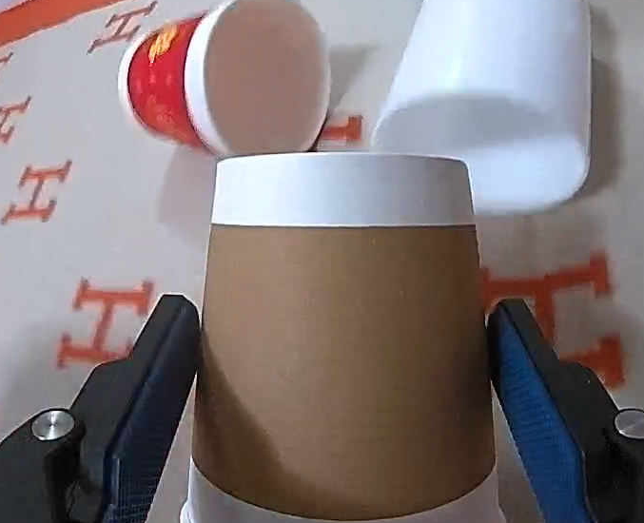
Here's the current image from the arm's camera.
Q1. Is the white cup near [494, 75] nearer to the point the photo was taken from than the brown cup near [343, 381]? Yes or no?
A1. No

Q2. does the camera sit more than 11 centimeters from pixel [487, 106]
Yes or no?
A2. Yes

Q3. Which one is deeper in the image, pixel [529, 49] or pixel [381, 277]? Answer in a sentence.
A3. I'd go with pixel [529, 49].

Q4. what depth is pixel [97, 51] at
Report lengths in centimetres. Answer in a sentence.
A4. It's 38.2 centimeters away.

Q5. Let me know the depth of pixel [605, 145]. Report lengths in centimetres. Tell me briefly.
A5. Roughly 19.3 centimeters from the viewpoint.

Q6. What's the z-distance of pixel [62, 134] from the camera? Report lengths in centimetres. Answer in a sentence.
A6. It's about 33.8 centimeters away.

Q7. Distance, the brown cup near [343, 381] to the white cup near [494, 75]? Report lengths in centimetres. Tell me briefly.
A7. ~10.4 centimeters

